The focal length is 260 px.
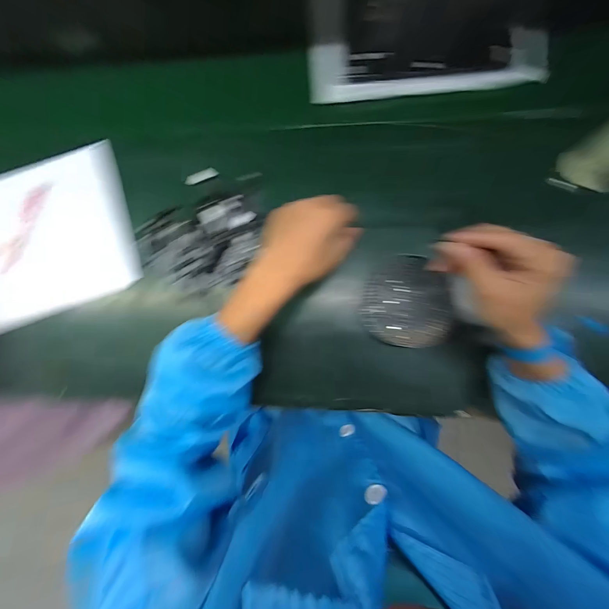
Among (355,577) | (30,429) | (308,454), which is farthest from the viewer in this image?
(30,429)

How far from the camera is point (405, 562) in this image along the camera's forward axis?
0.206 m

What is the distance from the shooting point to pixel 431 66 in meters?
0.363

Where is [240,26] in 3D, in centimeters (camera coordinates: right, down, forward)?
(-11.3, -49.4, 46.2)

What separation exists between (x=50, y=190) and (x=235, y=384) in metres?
0.421

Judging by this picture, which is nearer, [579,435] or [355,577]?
[355,577]

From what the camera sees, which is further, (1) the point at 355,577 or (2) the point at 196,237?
(2) the point at 196,237

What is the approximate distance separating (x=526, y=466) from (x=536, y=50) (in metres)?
0.531

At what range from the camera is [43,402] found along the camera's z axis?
0.528m

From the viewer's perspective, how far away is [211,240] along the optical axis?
0.355m

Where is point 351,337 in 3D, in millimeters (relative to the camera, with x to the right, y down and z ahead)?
(63, 43, 344)

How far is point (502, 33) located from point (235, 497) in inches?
26.04

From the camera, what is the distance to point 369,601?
0.165m

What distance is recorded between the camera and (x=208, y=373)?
0.232 meters

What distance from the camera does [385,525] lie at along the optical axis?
220mm

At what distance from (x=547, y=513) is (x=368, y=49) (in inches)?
22.81

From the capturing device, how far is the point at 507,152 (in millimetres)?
287

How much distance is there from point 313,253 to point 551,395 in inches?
10.41

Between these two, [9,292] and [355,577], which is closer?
[355,577]

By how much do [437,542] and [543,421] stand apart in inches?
6.36

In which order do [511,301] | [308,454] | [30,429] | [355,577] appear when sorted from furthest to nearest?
[30,429] > [308,454] > [511,301] > [355,577]

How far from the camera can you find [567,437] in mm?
250

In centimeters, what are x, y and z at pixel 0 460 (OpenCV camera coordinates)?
(-58.0, 29.7, 49.6)
